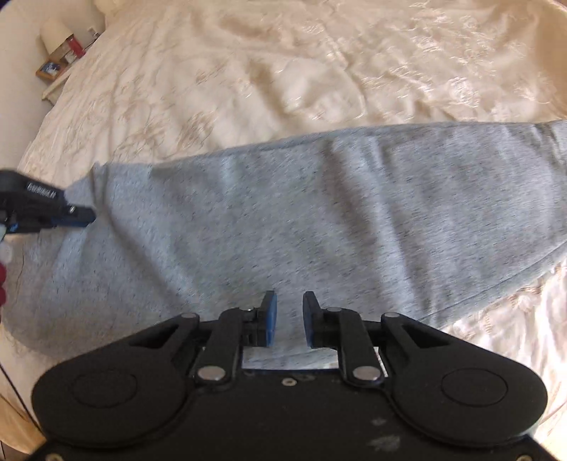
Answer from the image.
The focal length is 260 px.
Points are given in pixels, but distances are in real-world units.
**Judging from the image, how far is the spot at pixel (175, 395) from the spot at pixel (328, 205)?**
Approximately 0.173 meters.

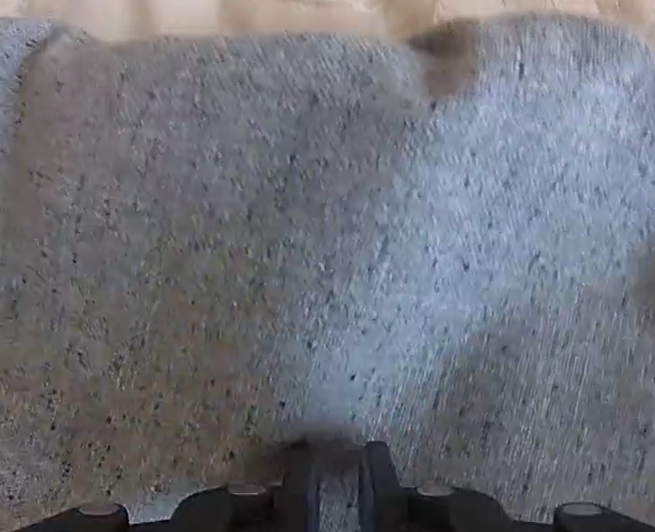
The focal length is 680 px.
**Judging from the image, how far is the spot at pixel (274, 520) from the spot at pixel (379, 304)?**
Approximately 0.063 meters.

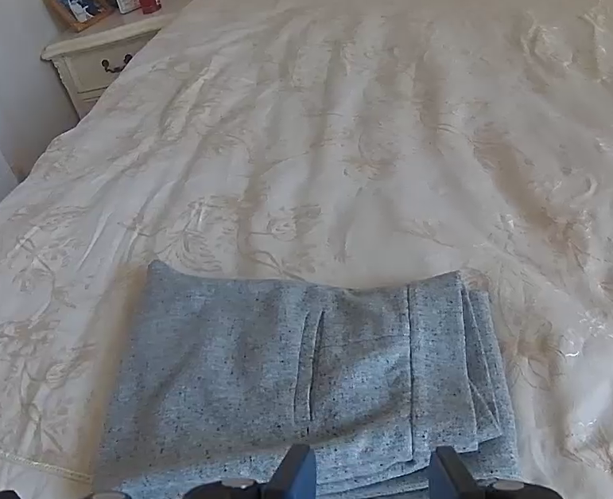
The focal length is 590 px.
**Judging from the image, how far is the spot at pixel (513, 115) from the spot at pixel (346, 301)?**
Approximately 0.362 meters.

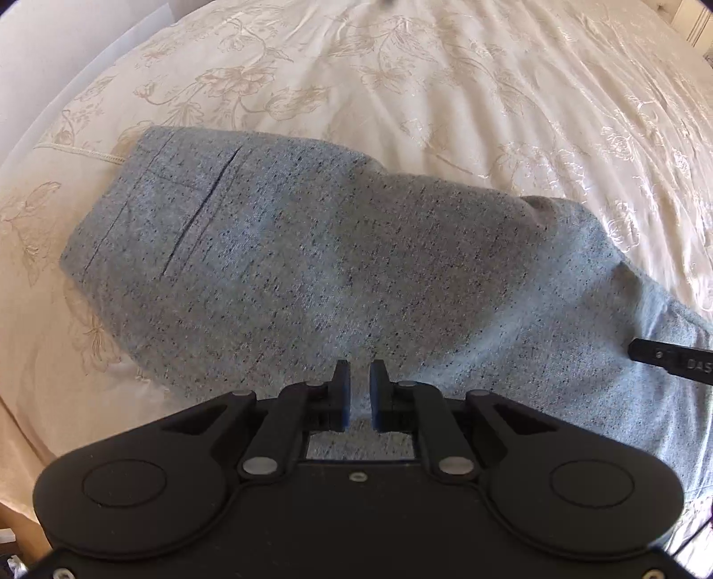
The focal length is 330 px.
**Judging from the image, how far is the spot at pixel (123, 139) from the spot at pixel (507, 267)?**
Approximately 0.364 meters.

